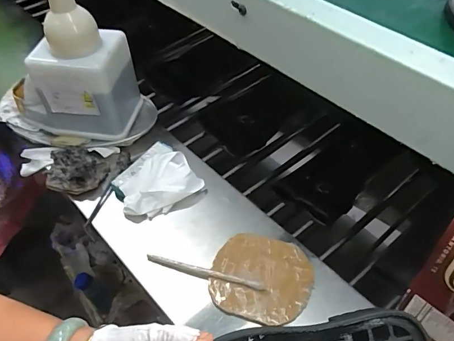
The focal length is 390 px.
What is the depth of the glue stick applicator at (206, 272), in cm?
60.9
